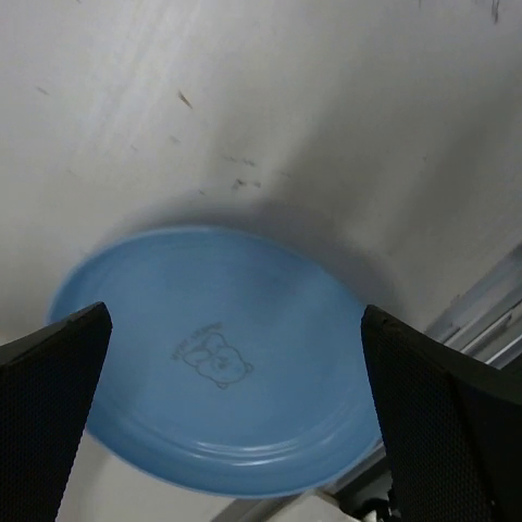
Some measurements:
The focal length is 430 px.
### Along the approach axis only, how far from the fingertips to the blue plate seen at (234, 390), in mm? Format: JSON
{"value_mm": 29}

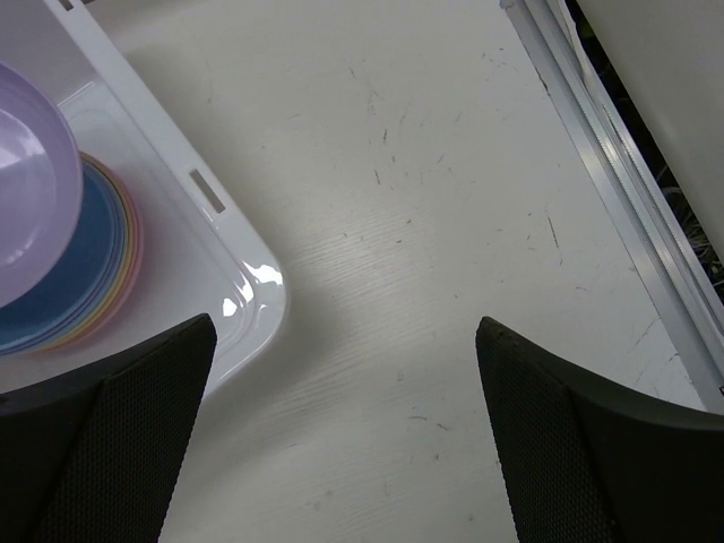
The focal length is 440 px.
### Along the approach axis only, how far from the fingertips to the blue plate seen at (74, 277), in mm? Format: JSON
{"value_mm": 152}

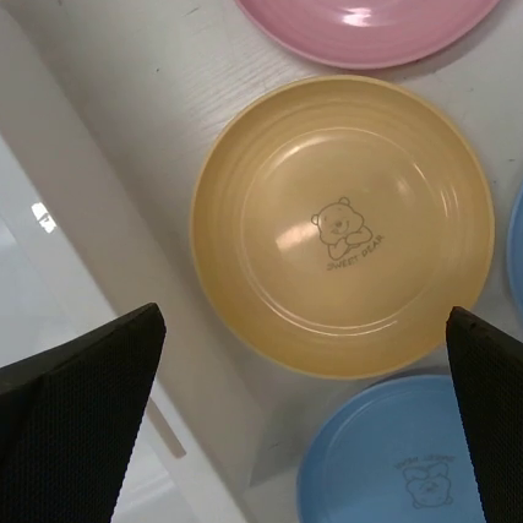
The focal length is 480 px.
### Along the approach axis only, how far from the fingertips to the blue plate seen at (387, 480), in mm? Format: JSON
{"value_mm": 21}

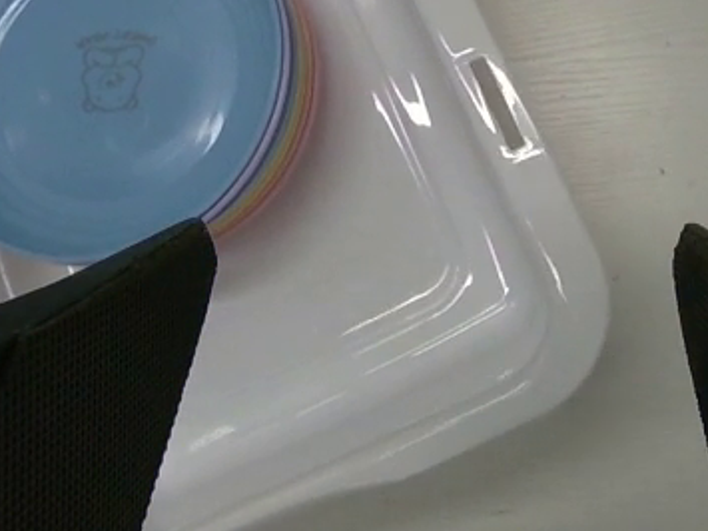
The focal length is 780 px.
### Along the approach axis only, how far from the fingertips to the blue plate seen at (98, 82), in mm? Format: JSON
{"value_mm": 211}

